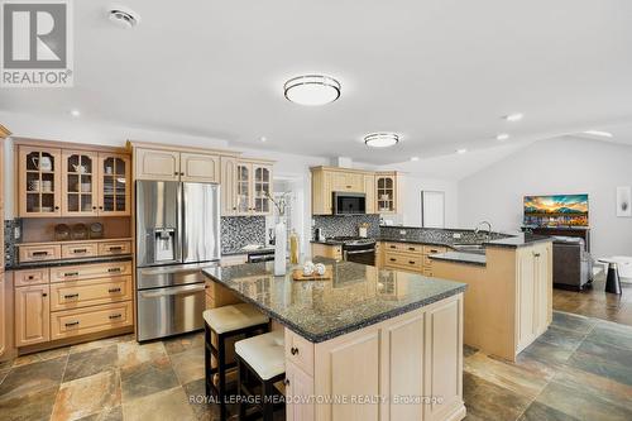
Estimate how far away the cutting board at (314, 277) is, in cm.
217.4
